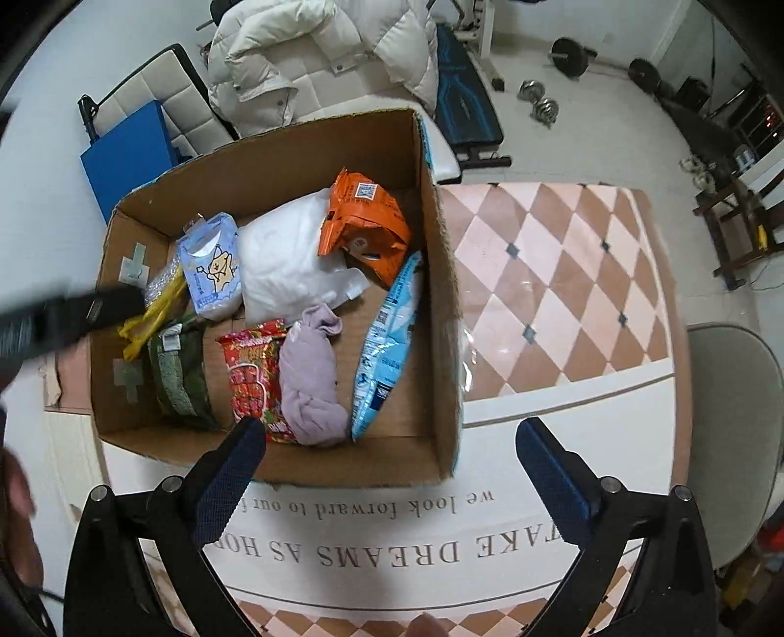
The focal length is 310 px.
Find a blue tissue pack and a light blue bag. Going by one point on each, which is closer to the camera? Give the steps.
Blue tissue pack: pixel (212, 267), depth ~ 25.5 cm
Light blue bag: pixel (386, 343), depth ~ 23.0 cm
Comparison: 23.0 < 25.5
Answer: light blue bag
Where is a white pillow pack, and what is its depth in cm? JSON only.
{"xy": [289, 255], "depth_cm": 21.6}
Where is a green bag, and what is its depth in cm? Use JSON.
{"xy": [179, 377], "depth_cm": 23.5}
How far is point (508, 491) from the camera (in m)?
0.237
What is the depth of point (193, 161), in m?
0.192
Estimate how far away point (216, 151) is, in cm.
18.9
